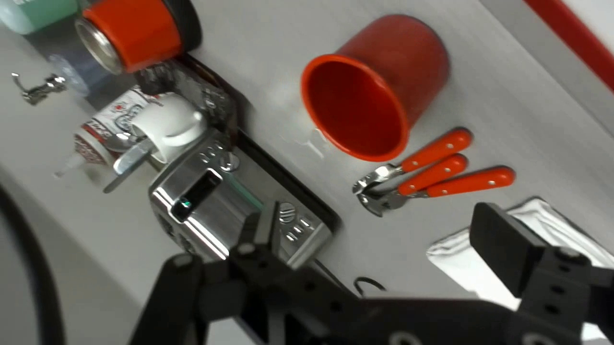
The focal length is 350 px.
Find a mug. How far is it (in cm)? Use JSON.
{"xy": [169, 121], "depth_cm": 57.5}
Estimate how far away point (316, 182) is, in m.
0.56
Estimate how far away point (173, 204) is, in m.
0.53
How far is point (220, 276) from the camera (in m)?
0.11
